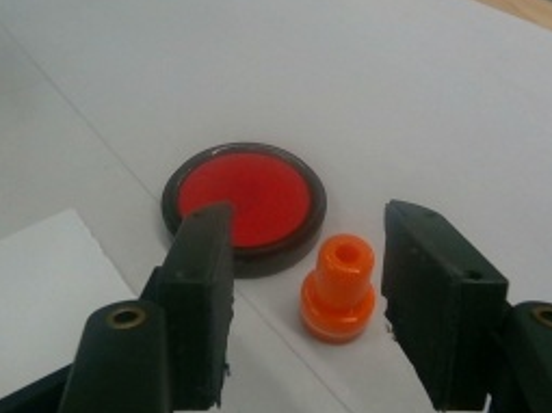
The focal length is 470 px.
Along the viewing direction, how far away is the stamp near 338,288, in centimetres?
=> 15.0cm.
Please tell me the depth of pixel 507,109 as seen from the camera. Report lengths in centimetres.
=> 26.7cm.
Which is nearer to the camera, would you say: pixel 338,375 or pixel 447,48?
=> Pixel 338,375.
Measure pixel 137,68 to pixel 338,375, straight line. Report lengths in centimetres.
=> 22.0cm.
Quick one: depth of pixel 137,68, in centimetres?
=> 28.8cm.
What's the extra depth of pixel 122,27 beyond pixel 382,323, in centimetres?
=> 15.0cm.
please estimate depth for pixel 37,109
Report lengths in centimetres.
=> 25.7cm.
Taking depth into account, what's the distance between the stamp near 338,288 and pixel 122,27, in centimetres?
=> 26.1cm.
